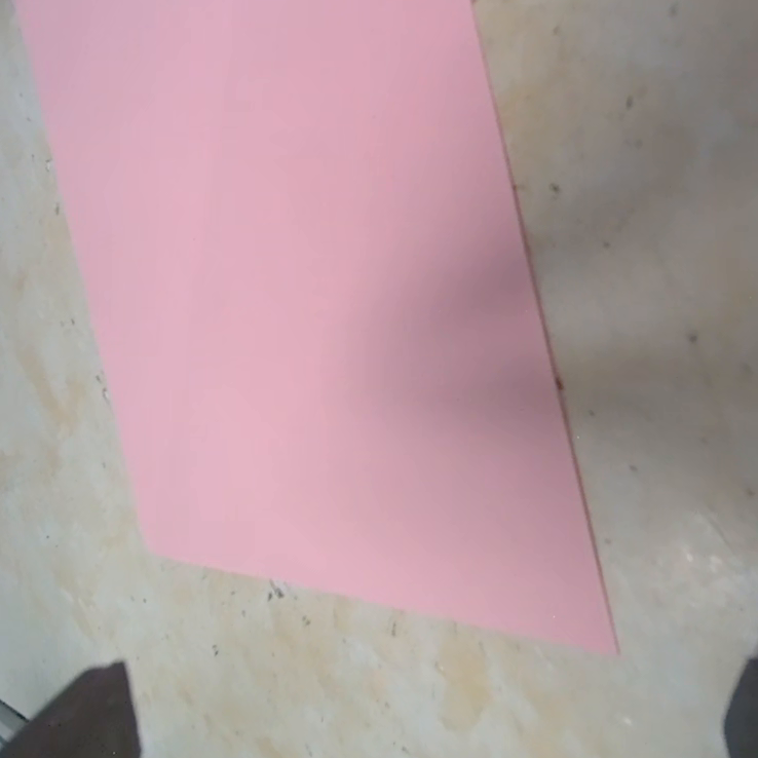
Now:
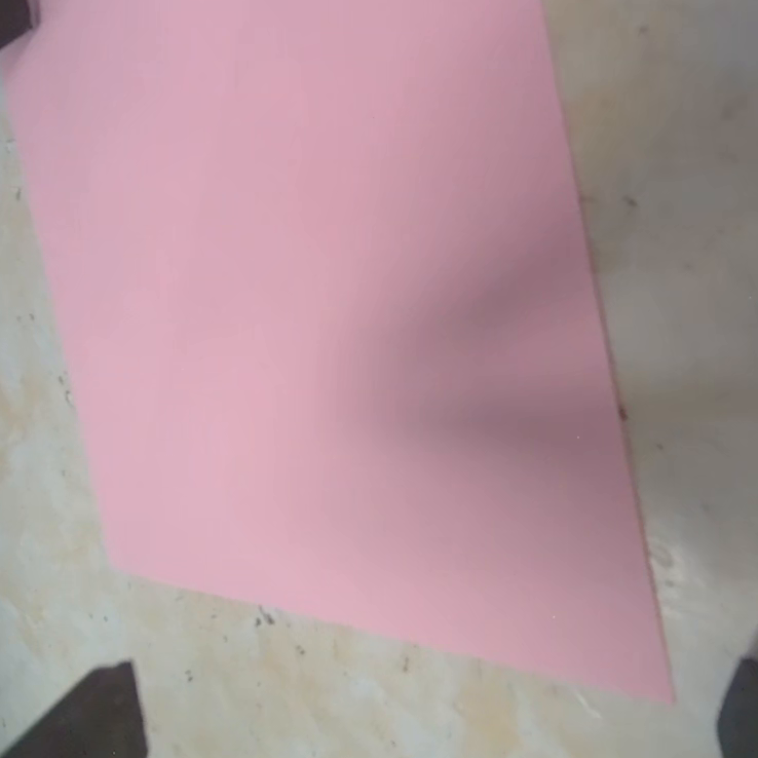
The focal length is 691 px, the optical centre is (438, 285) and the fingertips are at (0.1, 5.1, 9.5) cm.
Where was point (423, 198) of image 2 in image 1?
[388, 195]
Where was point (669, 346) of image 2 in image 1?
[594, 319]
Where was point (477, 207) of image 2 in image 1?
[431, 201]
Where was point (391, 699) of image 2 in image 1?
[384, 663]
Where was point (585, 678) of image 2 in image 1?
[543, 635]
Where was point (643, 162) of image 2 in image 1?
[563, 151]
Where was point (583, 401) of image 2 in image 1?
[528, 374]
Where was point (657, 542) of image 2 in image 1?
[595, 503]
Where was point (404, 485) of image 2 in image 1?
[386, 461]
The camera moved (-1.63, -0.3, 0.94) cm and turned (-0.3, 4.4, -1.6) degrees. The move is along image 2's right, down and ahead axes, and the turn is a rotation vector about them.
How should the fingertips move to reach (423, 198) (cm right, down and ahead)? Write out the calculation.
Match in image 1: (388, 195)
Lens distortion: small
With the camera's turn undone = (388, 195) rotated by (0.3, -4.4, 1.6) degrees = (337, 188)
Shift in x = 337 - 423 = -86 px
Pixels from centre = 337 - 438 = -101 px
Depth = (focal length · move right - pixels from centre · move ahead) / shift = (691 · (-1.63) - (-101) · 0.94) / (-86) = (-1126.33 - (-94.94)) / (-86) = -1031.39 / (-86) = 12.0 cm
Right of the camera = (x - centre x) · depth / focal length = (423 - 438) · 12.0 / 691 = -0.3 cm
Down from the camera = (y - centre y) · depth / focal length = (198 - 285) · 12.0 / 691 = -1.5 cm
Offset = (right, down, depth) - fingertips = (-0.3, -1.5, 12.0) - (0.1, 5.1, 9.5) = (-0.4, -6.6, 2.5) cm
Between the fingers? no
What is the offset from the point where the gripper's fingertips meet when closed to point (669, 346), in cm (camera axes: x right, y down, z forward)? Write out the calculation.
Match in image 1: (594, 319)
Lens distortion: small
With the camera's turn undone = (594, 319) rotated by (0.3, -4.4, 1.6) degrees = (538, 318)
Shift in x = 538 - 669 = -131 px
Pixels from centre = 538 - 438 = 100 px
Depth = (focal length · move right - pixels from centre · move ahead) / shift = (691 · (-1.63) - 100 · 0.94) / (-131) = (-1126.33 - 94) / (-131) = -1220.33 / (-131) = 9.3 cm
Right of the camera = (x - centre x) · depth / focal length = (669 - 438) · 9.3 / 691 = 3.1 cm
Down from the camera = (y - centre y) · depth / focal length = (346 - 285) · 9.3 / 691 = 0.8 cm
Offset = (right, down, depth) - fingertips = (3.1, 0.8, 9.3) - (0.1, 5.1, 9.5) = (3.0, -4.3, -0.2) cm
Between the fingers? no
